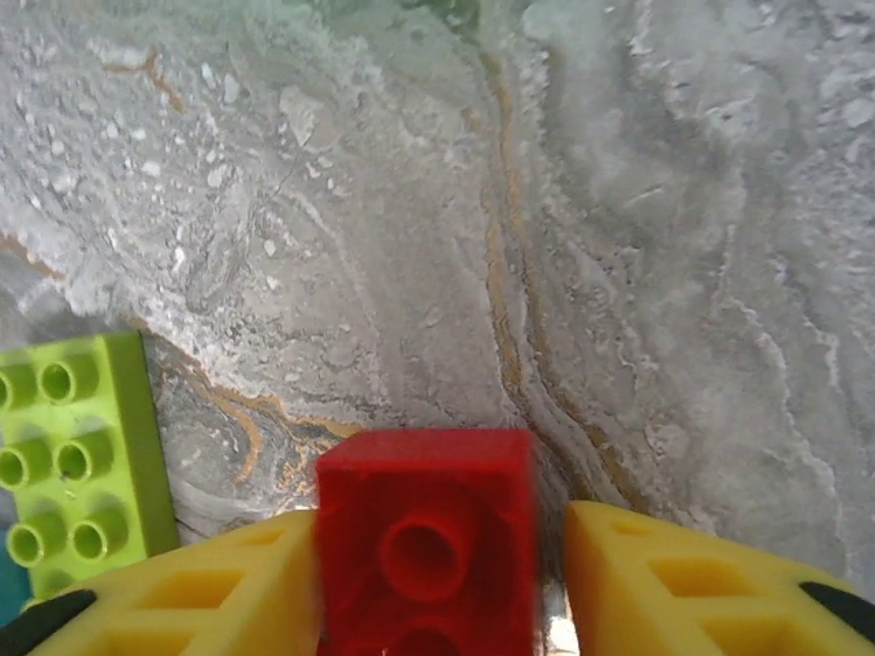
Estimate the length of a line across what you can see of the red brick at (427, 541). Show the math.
True size ≈ 3.3 cm
Endpoints: (316, 541), (535, 541)
Size in pixels = 535 - 316 = 219 px
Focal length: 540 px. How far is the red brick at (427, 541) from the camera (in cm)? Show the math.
Depth = focal length · true size / size in pixels = 540 · 3.3 / 219 = 8.1 cm
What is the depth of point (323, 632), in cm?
9.0
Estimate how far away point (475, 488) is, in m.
0.08
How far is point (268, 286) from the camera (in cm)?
10.6
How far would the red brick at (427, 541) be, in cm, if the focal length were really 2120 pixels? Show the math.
Depth = focal length · true size / size in pixels = 2120 · 3.3 / 219 = 31.9 cm
